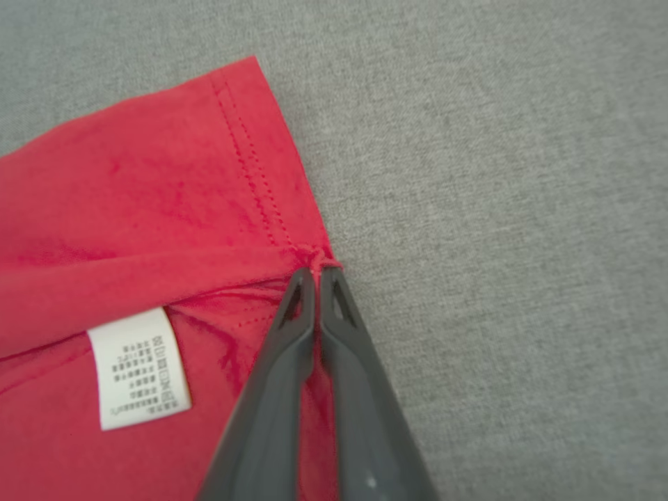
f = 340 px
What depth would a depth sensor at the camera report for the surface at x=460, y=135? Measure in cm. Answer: Measured from the camera, the surface at x=460, y=135 is 11.3 centimeters away.
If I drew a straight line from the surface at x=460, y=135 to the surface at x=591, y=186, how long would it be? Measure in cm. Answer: Measured point to point, the surface at x=460, y=135 and the surface at x=591, y=186 are 4.0 centimeters apart.
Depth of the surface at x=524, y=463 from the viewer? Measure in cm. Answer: Looking through the camera, the surface at x=524, y=463 is about 8.9 centimeters away.
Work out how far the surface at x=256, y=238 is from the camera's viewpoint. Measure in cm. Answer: The camera is separated from the surface at x=256, y=238 by 10.0 centimeters.
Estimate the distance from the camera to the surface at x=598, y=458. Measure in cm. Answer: The distance between the lens and the surface at x=598, y=458 is 8.8 centimeters.
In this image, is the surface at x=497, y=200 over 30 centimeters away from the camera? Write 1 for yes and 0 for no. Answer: 0
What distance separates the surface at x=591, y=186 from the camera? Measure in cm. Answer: Looking through the camera, the surface at x=591, y=186 is about 10.6 centimeters away.
